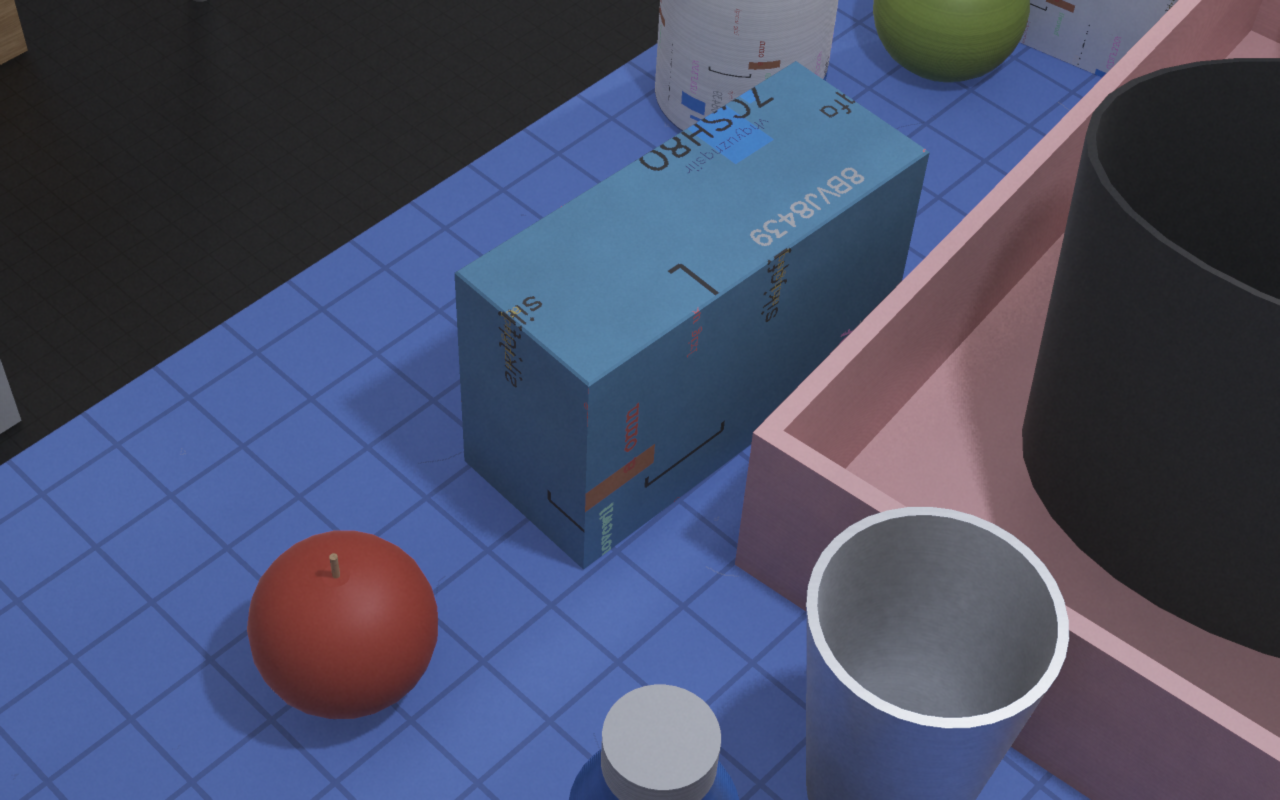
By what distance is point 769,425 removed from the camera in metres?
0.604

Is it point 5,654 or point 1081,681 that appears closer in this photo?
point 1081,681

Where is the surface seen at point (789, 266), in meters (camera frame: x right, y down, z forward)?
(0.051, -0.045, 0.628)

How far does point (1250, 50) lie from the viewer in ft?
2.788

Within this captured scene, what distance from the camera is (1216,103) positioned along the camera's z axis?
0.658m

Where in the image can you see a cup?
[926,652]

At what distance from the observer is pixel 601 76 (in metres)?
2.174

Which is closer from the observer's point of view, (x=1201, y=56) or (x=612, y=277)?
(x=612, y=277)

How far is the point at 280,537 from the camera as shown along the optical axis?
2.163ft

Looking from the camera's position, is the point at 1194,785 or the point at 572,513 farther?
the point at 572,513

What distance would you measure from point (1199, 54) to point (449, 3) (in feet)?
5.110

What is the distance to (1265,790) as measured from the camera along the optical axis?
0.545m

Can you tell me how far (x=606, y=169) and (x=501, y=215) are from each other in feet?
0.171

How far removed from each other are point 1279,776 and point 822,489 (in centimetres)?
16.1

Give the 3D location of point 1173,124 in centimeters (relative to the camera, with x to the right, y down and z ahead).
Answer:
(18.8, -9.7, 65.4)

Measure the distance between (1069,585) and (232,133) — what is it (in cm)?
159.7

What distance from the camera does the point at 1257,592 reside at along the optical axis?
556 mm

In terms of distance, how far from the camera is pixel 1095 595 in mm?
654
